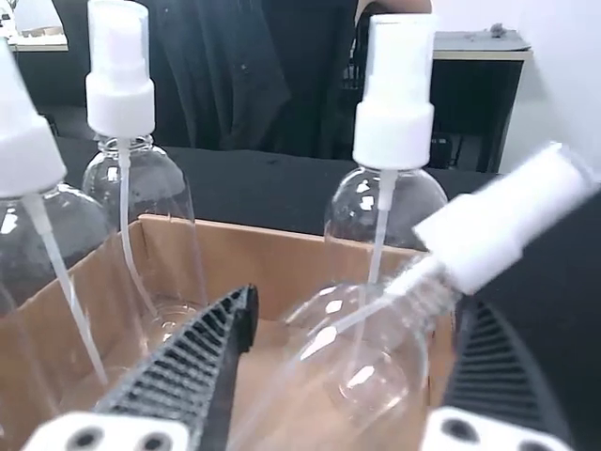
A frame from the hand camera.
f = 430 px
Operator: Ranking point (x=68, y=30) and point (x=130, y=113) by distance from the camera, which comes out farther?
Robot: point (x=68, y=30)
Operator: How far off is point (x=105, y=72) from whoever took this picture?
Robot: approximately 13.8 cm
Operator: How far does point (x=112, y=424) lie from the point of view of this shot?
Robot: approximately 7.5 cm
